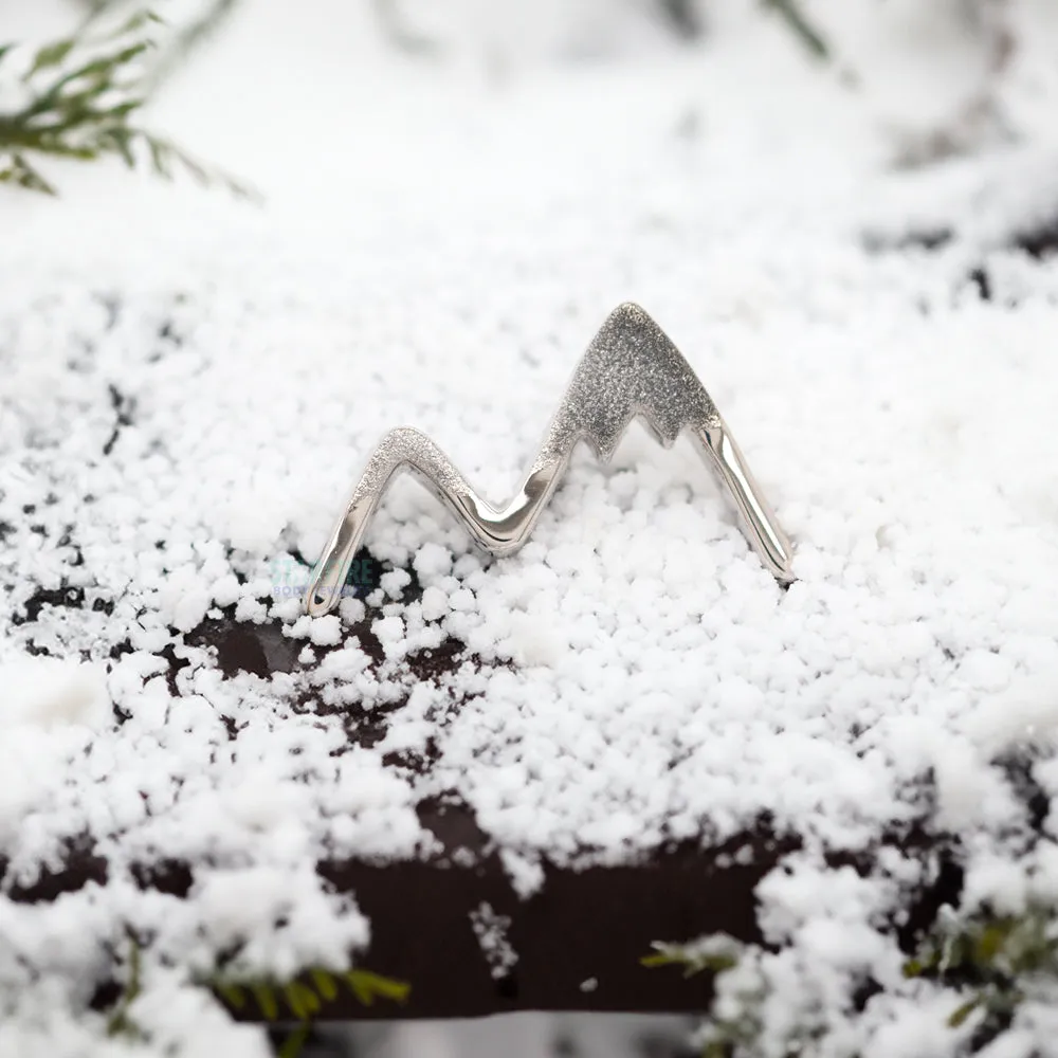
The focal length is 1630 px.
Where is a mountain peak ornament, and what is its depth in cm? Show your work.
Position in the image: (588, 417)
Opposite edges: (334, 527), (715, 408)
Size in the image = √((715 - 334)² + (527 - 408)²) = 399 px
True size ≈ 2.6 cm
Distance = focal length · true size / size in the image = 1630 · 2.6 / 399 = 10.6 cm
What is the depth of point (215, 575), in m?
0.105
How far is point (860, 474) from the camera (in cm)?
10.9
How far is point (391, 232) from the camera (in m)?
0.130
